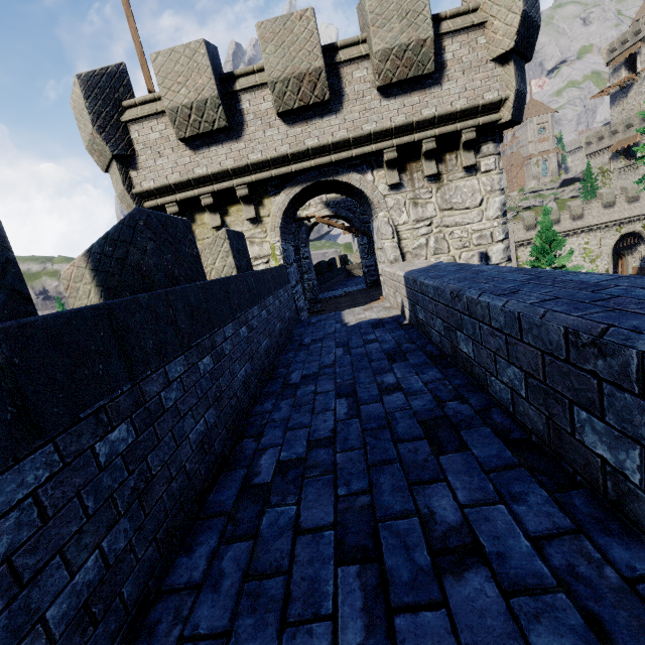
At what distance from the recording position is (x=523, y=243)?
44188 millimetres

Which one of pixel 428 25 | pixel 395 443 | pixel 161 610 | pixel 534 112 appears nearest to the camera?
pixel 161 610

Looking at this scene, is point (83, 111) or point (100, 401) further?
point (83, 111)

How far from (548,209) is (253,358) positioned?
29441mm

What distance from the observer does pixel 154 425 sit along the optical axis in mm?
2219

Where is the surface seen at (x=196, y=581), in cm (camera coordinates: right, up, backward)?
(-75, -153, -191)

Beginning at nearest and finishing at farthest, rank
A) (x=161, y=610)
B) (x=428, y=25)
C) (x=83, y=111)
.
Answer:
(x=161, y=610), (x=428, y=25), (x=83, y=111)

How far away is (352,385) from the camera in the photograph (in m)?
4.20

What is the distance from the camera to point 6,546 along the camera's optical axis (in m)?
1.23

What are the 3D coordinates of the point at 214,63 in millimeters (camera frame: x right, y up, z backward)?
(-2598, 6200, -7734)

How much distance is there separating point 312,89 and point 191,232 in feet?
17.1

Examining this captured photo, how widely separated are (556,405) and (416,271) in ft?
13.5

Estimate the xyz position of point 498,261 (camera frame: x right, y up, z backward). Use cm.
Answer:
(495, 172, -909)

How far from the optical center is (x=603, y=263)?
44406mm

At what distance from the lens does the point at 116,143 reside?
8.12 meters

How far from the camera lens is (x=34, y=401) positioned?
1.45 meters

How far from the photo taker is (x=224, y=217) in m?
9.12

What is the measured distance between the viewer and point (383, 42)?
7258 millimetres

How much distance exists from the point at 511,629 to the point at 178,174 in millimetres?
9925

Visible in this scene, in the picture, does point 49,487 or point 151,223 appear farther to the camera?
point 151,223

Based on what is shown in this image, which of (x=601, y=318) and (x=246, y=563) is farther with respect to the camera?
(x=246, y=563)

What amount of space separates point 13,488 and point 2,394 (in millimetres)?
378

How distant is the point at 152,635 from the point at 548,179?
336 feet
